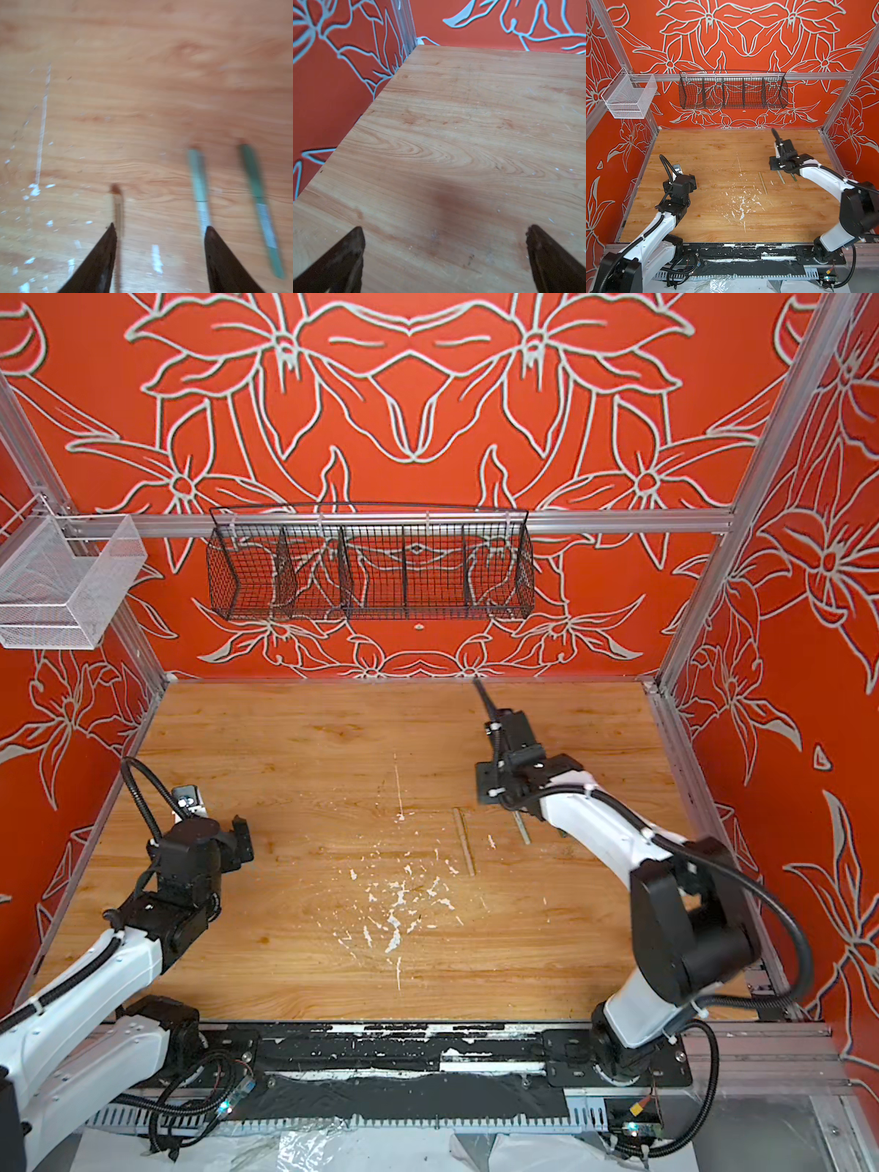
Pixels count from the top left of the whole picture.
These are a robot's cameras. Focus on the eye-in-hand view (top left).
How far is the pale green pen @ (199, 182) in front of your fingers, counting only the direction they point?
[A] 9.2 centimetres [B] 5.1 centimetres
[A] 9.2 centimetres
Side of the pale green pen @ (199, 182) with respect to the end effector: left or right?
[A] right [B] left
[A] right
Estimate depth: the beige pen @ (118, 210).
[A] 20.4 centimetres [B] 11.4 centimetres [C] 36.6 centimetres [D] 6.3 centimetres
[A] 20.4 centimetres
To get my fingers lined up with the beige pen @ (118, 210), which way and how far do I move sideways?
[A] left 5.0 centimetres [B] right 5.0 centimetres
[A] left 5.0 centimetres
How far in the gripper's pointing direction does the dark green pen @ (256, 182) lie beyond the fingertips?
[A] 5.7 centimetres [B] 8.9 centimetres [C] 14.0 centimetres [D] 3.6 centimetres
[B] 8.9 centimetres
